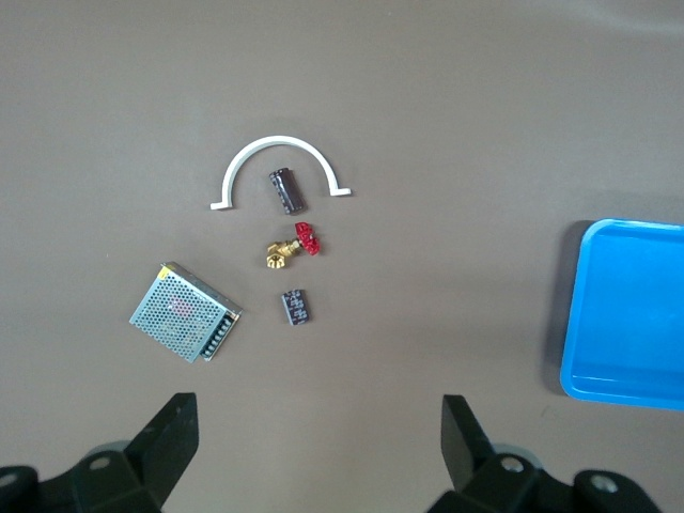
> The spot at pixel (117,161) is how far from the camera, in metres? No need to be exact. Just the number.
0.61
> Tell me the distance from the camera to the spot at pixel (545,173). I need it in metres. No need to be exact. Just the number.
0.60
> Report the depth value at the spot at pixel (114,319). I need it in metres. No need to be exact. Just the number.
0.63
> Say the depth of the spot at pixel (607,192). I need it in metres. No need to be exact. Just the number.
0.60
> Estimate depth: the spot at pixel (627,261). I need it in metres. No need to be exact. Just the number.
0.60
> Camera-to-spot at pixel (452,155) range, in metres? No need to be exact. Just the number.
0.60
